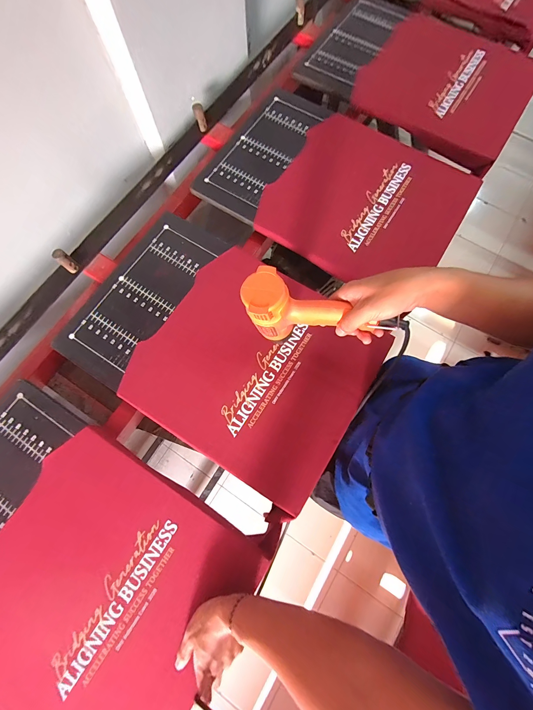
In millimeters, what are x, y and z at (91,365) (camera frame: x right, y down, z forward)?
(-358, 21, 584)

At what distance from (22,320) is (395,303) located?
0.739 metres

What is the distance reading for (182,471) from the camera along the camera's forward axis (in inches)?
53.19

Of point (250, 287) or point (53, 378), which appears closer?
point (250, 287)

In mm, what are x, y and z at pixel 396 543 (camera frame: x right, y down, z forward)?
(140, 203, 306)

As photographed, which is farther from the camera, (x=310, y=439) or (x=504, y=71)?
(x=504, y=71)

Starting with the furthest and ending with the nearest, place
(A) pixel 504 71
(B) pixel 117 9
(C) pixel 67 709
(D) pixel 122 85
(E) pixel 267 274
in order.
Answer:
(A) pixel 504 71, (D) pixel 122 85, (B) pixel 117 9, (C) pixel 67 709, (E) pixel 267 274

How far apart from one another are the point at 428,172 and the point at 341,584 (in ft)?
5.107

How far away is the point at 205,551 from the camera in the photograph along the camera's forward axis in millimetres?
485

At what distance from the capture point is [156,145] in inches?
28.83

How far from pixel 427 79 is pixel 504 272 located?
1251 millimetres

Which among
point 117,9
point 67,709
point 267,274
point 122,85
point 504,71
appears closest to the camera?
point 267,274

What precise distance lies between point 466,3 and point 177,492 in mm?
1630

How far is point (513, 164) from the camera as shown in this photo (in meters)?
1.897

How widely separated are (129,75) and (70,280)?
44.7cm

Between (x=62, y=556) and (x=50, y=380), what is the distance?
1.233 ft

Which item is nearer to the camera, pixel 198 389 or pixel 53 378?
pixel 198 389

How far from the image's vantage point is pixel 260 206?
68.4cm

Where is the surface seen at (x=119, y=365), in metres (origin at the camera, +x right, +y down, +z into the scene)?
(-0.301, 0.022, 0.582)

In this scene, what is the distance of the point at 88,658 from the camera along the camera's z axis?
0.459 m

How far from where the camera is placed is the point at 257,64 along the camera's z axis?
80.9 cm

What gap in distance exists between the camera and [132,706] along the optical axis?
0.446 m

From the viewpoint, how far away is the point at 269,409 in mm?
561
